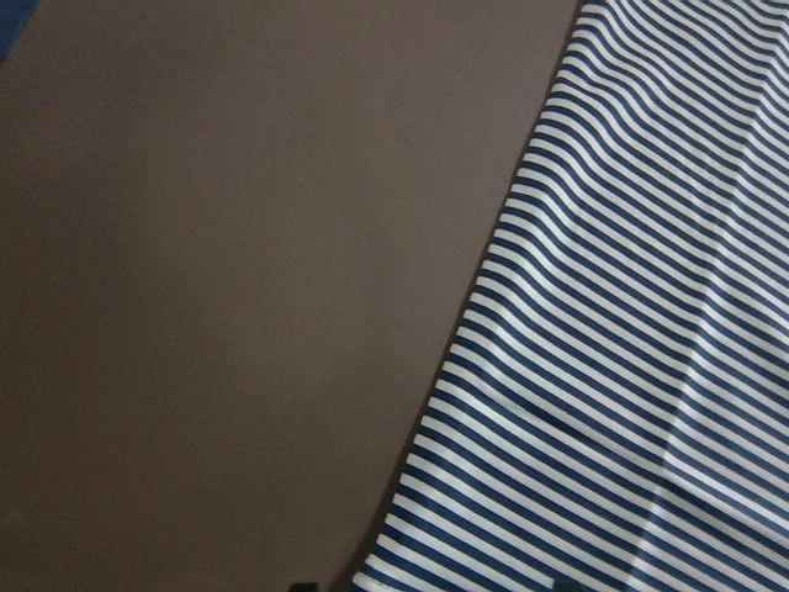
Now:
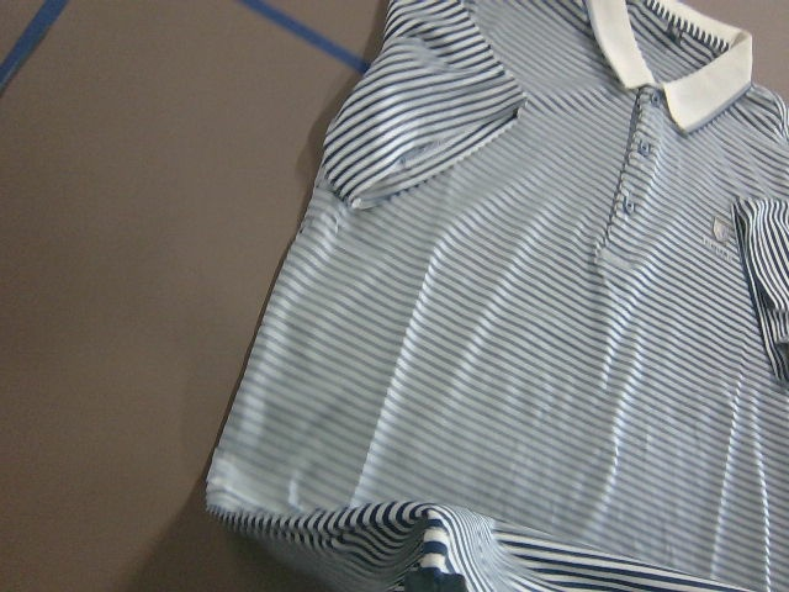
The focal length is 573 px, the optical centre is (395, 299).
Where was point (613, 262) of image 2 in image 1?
out of view
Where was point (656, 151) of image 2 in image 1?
out of view
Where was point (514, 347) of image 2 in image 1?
out of view
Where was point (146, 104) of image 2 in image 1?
out of view
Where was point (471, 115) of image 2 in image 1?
out of view
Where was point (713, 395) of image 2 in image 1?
out of view
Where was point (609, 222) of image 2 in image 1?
out of view
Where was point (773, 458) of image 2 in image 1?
out of view
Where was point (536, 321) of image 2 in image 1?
out of view
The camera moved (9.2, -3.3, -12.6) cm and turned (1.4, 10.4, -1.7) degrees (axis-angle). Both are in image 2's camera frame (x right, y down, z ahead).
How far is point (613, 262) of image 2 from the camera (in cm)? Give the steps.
In image 1: out of view, so can't triangulate
Depth by eye ≈ 41.3 cm
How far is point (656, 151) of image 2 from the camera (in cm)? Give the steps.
In image 1: out of view, so can't triangulate
Depth by eye ≈ 45.1 cm
